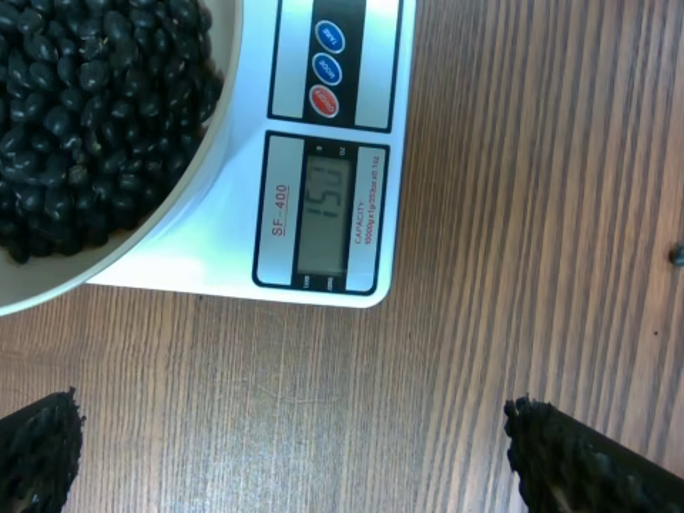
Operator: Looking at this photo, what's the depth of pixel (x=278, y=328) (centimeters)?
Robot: Depth: 22.0 cm.
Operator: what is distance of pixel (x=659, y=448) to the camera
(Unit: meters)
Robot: Close to 0.231 m.
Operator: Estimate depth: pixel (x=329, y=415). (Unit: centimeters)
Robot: Its depth is about 22.2 cm.
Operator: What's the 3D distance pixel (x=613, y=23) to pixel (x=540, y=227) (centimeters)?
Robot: It's about 10.2 cm.
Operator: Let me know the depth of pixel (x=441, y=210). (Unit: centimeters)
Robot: About 22.4 cm from the camera.
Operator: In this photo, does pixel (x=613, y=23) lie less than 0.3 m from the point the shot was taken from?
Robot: Yes
